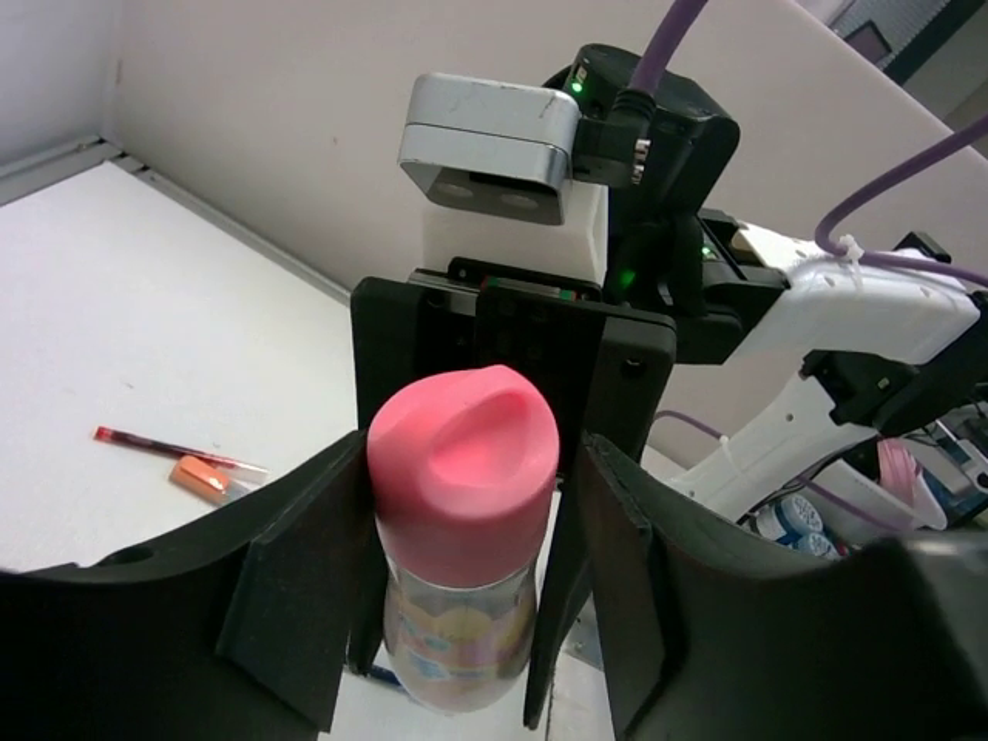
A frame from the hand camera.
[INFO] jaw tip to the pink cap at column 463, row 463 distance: 2.7 centimetres
